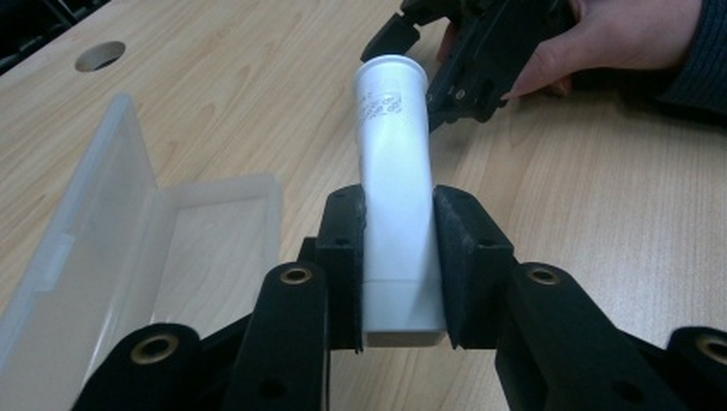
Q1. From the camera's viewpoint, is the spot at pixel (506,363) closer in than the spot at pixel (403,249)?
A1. yes

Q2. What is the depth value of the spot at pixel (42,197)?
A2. Around 25.7 centimeters.

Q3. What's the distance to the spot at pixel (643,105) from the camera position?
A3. 23.0 centimeters, roughly.

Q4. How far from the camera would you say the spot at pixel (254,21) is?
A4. Maybe 35.1 centimeters.

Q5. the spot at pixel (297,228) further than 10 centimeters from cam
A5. yes

